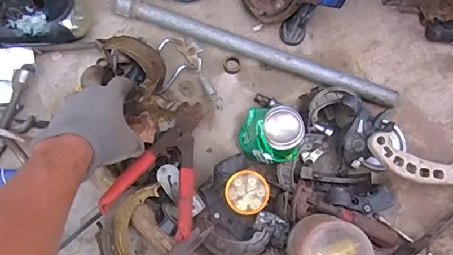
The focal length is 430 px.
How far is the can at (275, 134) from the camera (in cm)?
57.9
